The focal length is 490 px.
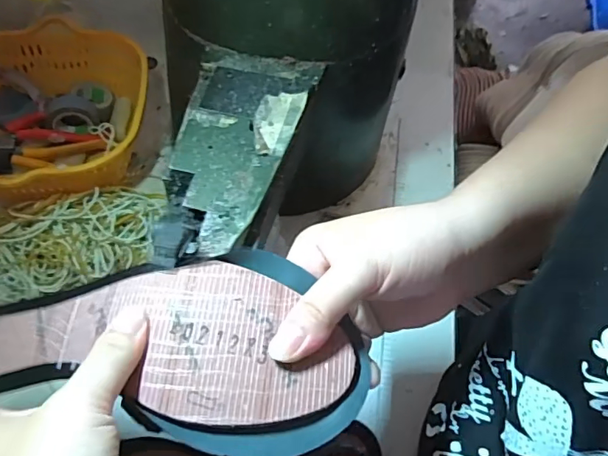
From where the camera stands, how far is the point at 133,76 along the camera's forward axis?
586 millimetres

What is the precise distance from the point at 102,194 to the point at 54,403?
0.302 meters

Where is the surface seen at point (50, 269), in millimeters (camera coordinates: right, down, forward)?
(-224, 37, 422)

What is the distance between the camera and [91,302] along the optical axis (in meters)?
0.253

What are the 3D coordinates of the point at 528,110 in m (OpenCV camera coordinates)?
(0.400, -0.210, 0.910)

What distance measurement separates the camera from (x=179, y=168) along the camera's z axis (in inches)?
11.82

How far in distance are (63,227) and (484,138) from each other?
87.1 cm

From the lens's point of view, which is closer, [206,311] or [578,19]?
[206,311]

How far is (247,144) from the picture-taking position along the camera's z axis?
1.028 ft

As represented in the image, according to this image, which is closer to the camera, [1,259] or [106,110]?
[1,259]

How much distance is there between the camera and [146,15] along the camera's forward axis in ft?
2.225

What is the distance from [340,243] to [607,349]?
12.3 centimetres

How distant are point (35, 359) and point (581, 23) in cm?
215.2

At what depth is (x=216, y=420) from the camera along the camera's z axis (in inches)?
8.61

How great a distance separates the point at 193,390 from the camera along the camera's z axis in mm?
223

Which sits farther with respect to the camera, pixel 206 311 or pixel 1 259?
pixel 1 259

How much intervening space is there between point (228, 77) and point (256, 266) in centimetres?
15.6

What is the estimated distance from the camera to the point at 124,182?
0.513 meters

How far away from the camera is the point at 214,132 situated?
318 millimetres

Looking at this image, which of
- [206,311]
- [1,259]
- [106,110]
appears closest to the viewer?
[206,311]

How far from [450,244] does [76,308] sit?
0.648ft

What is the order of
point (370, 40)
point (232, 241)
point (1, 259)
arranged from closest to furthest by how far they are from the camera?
point (232, 241) < point (370, 40) < point (1, 259)

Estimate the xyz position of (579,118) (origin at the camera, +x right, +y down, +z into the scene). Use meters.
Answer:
(0.171, -0.069, 0.320)
